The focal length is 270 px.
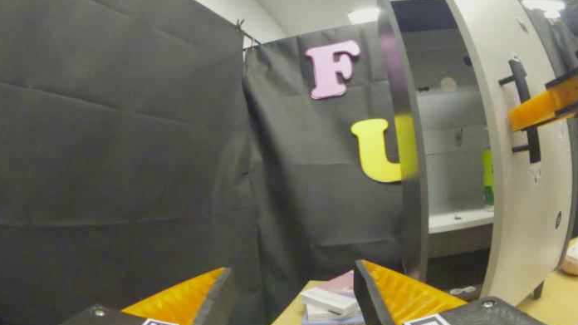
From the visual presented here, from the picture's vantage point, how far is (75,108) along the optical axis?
1.815ft

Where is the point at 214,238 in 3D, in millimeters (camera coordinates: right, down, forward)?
(-292, 350, 995)

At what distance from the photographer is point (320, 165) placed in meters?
1.190

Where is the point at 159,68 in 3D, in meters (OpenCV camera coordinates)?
(-0.495, -0.388, 0.860)

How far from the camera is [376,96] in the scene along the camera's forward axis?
1.180 metres

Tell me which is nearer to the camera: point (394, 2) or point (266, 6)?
point (394, 2)

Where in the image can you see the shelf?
(458, 219)

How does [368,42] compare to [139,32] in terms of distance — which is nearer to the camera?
[139,32]

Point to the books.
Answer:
(330,302)

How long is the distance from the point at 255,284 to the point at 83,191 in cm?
86.3

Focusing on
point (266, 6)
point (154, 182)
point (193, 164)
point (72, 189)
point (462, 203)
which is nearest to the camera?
point (72, 189)

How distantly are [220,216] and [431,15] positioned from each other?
113.0cm

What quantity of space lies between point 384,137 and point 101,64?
1.157m

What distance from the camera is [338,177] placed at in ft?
3.789

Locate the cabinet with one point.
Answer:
(421,100)

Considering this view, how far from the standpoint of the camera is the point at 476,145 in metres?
0.681

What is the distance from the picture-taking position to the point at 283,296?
113.6cm

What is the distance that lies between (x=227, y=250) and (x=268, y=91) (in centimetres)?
92.1

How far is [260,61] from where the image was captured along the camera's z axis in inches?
55.61

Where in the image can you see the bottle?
(488,176)

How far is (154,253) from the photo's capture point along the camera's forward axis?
738 mm
